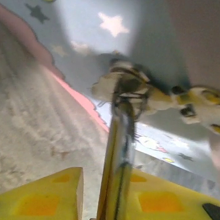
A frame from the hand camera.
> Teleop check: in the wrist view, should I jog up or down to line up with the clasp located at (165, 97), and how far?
1.8in up.
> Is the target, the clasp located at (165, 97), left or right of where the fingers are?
Right.
